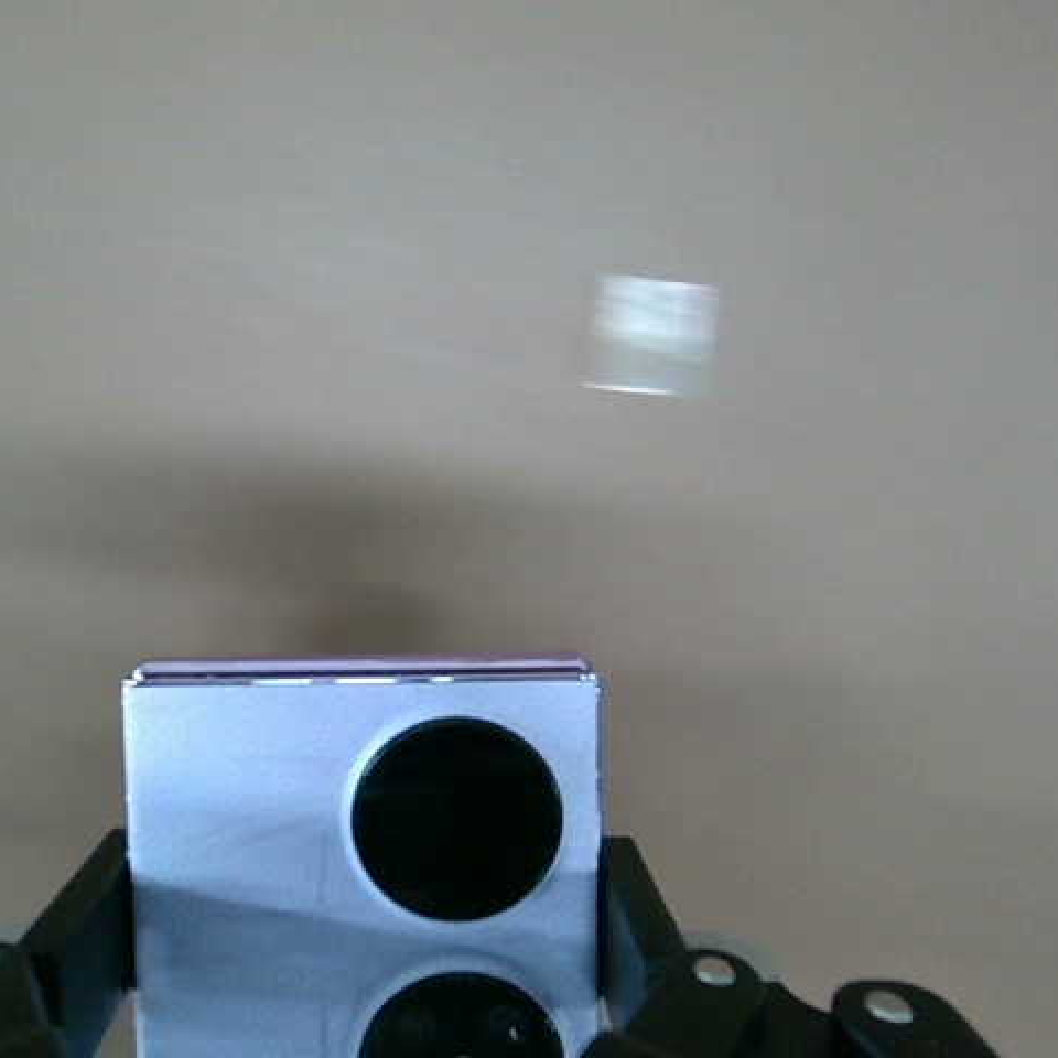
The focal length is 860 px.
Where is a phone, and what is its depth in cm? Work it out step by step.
Pixel: (366, 832)
Edge pixels: (128, 857), (598, 857)
Size in pixels = 598 - 128 = 470 px
True size ~ 7.2 cm
Distance from the camera = focal length * true size / size in pixels = 860 * 7.2 / 470 = 13.2 cm
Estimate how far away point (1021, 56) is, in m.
0.21
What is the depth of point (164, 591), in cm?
23.5
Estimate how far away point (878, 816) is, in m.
0.25
